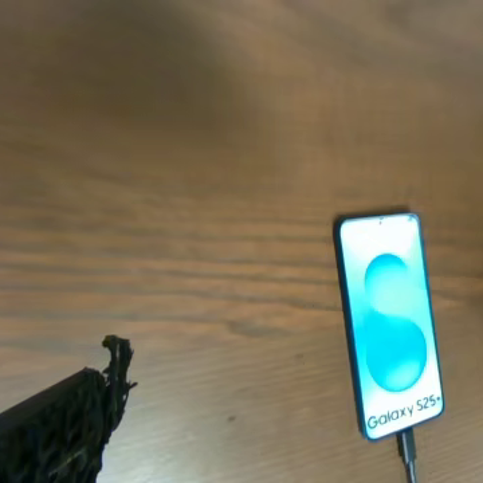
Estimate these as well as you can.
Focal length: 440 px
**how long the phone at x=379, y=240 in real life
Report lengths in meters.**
0.154

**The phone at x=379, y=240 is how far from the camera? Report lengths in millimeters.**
314

